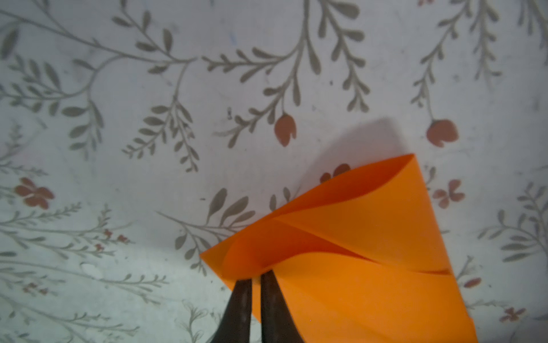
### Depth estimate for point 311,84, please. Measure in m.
Approximately 0.064 meters.

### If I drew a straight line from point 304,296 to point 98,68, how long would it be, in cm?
Just about 12.6 centimeters.

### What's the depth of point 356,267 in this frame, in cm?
It's roughly 8.9 centimeters from the lens.

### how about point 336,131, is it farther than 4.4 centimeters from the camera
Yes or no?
yes

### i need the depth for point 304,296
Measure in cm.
The depth is 10.0 centimeters.

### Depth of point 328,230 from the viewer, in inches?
Roughly 3.2 inches from the viewpoint.

